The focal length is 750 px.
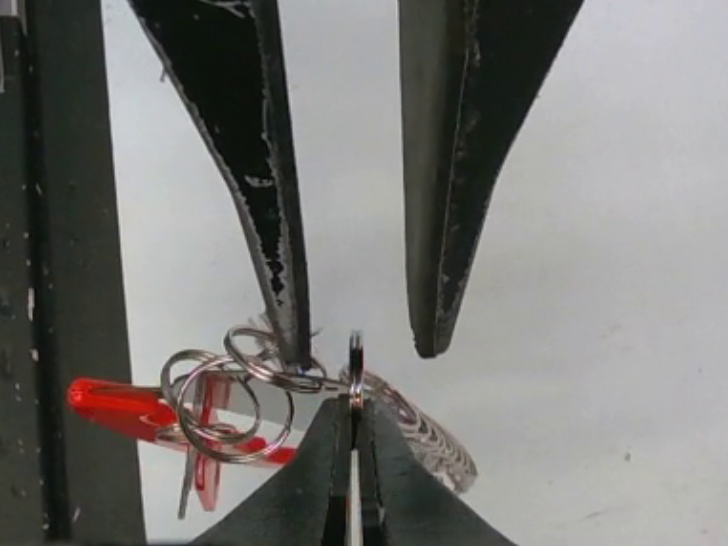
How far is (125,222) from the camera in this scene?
0.370 m

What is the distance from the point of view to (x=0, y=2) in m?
0.384

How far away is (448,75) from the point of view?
3.90 inches

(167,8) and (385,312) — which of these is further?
(385,312)

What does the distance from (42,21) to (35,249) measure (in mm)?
122

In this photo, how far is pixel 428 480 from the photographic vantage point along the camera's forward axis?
0.319 ft

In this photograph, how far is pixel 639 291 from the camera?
41.3 cm

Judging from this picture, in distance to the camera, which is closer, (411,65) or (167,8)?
(167,8)

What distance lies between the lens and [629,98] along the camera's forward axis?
44.5 centimetres

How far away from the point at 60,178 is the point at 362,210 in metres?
0.151

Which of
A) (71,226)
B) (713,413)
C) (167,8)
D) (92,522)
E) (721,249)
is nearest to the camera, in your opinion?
(167,8)

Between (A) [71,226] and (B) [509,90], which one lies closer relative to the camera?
(B) [509,90]

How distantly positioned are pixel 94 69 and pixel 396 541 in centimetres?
36.8

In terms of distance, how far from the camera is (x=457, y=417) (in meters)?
0.374

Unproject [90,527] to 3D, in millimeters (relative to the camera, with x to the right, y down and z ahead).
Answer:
(-125, 116, 332)

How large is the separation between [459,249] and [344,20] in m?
0.335

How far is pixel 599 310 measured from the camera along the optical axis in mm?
405

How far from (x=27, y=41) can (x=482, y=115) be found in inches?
14.03

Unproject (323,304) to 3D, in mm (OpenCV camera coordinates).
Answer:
(-20, 16, 377)

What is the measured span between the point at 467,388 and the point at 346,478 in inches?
11.29

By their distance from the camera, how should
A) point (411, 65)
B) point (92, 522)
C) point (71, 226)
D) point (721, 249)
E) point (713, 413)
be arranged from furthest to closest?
1. point (721, 249)
2. point (713, 413)
3. point (71, 226)
4. point (92, 522)
5. point (411, 65)

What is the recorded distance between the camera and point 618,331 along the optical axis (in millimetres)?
404

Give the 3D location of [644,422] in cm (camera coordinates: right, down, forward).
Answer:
(15.0, 8.0, 39.3)
